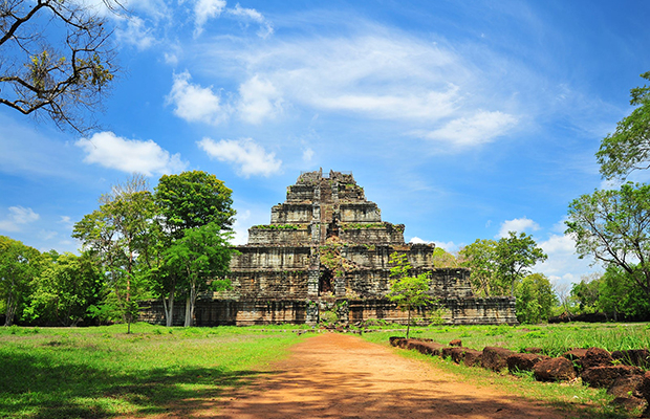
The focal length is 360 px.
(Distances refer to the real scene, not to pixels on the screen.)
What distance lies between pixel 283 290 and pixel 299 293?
153cm

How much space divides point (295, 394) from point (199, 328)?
74.4 feet

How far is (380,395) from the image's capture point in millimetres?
6125

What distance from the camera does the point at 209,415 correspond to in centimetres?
505

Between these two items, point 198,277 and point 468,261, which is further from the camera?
point 468,261

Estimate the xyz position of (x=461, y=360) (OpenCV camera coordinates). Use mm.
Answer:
(3466, 3838, 9172)

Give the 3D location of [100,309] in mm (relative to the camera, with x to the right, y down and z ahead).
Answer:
(-13647, 6076, 21969)

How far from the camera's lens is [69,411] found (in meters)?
4.99

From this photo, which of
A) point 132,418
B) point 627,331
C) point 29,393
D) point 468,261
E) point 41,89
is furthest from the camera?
point 468,261

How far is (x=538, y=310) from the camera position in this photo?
43344mm

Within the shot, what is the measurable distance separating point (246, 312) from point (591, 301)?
151 feet

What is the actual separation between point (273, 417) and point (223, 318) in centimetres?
2814

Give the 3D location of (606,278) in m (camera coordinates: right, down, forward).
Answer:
(27.68, 6.75, 35.59)

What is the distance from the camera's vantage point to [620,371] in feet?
18.3

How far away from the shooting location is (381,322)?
29203 mm

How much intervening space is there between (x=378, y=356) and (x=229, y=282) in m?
20.3

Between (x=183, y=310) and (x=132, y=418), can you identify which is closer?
(x=132, y=418)

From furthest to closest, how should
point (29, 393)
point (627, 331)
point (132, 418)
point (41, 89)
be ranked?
point (627, 331), point (41, 89), point (29, 393), point (132, 418)

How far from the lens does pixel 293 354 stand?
12969 millimetres

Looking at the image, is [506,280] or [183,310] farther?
[506,280]

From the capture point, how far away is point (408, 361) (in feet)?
34.7

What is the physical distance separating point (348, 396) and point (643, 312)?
42646mm

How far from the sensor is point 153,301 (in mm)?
32688
